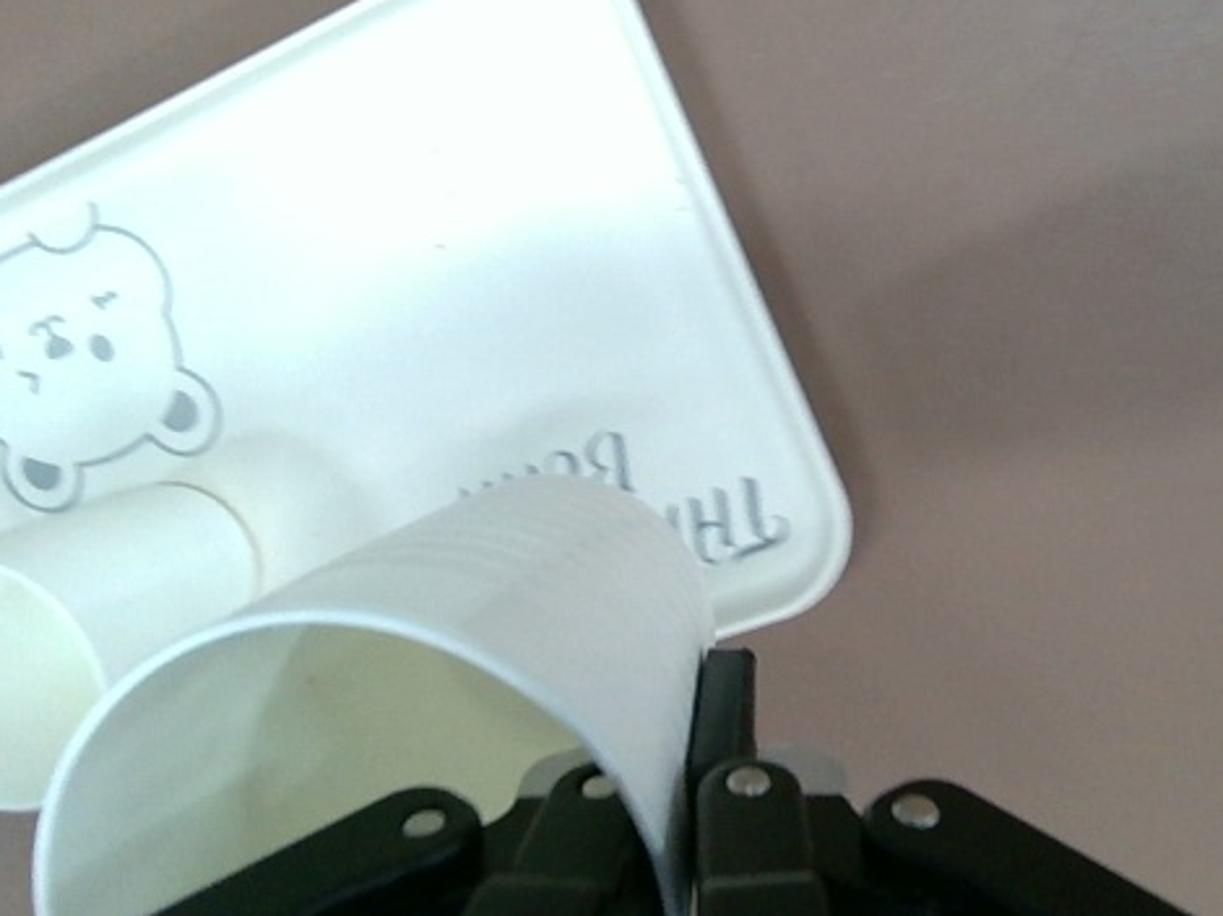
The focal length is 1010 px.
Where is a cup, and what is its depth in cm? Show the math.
Position in the image: (529, 623)
Edge pixels: (88, 720), (692, 707)
Apparent size = sqrt((692 - 88)^2 + (720 - 707)^2) = 604 px
Physical size ≈ 7.5 cm
Depth = focal length * physical size / apparent size = 1010 * 7.5 / 604 = 12.5 cm
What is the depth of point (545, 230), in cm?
31.4
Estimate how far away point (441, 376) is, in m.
0.330
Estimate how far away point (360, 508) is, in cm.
34.5
